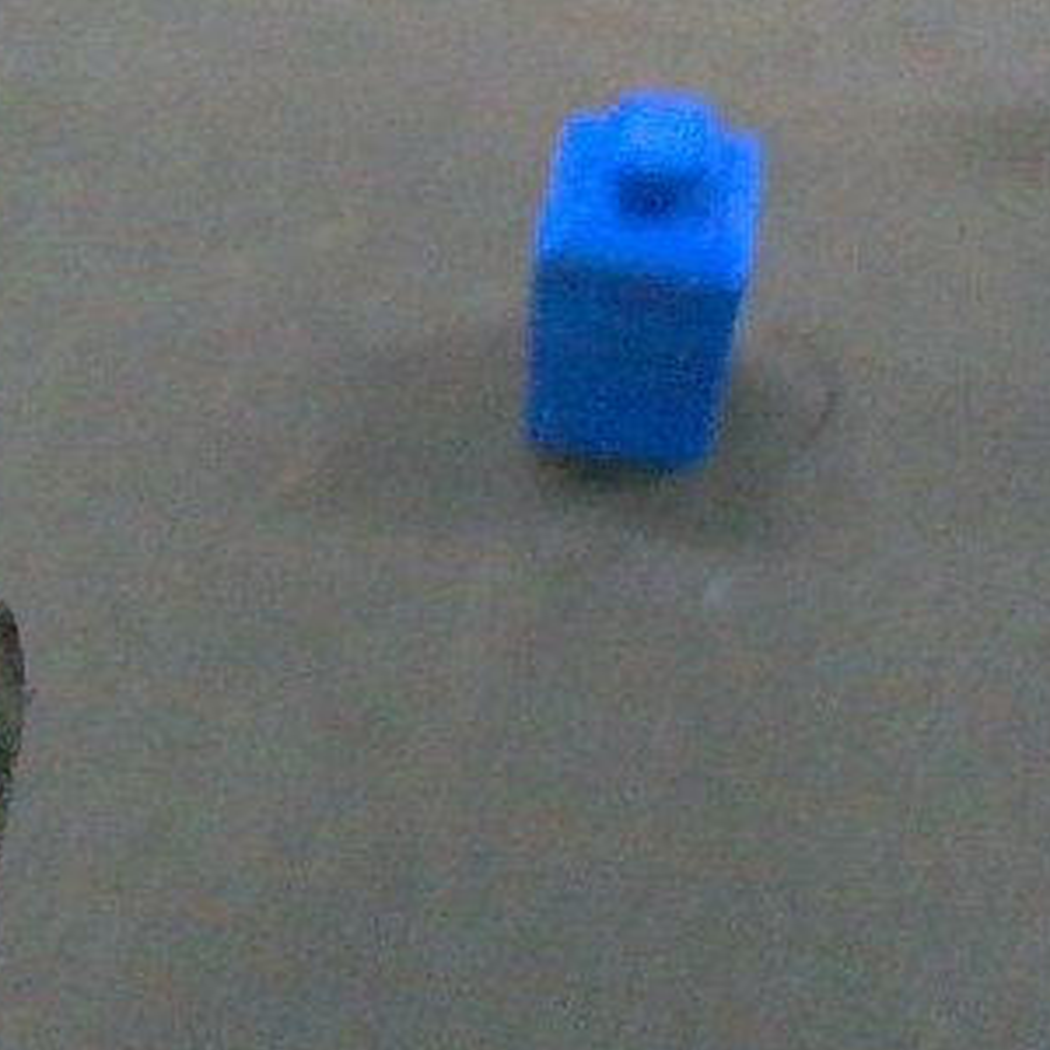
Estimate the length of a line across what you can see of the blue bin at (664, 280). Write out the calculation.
True span: about 4.3 cm
Edges: (538, 259), (742, 293)
Span in pixels = sqrt((742 - 538)^2 + (293 - 259)^2) = 207 px
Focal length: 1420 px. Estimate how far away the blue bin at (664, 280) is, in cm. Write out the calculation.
Distance = focal length * true span / span in pixels = 1420 * 4.3 / 207 = 29.5 cm
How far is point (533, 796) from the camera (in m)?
0.293
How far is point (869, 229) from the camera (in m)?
0.401
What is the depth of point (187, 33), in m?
0.460
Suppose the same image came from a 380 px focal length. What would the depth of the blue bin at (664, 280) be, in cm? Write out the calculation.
Distance = focal length * true span / span in pixels = 380 * 4.3 / 207 = 7.9 cm
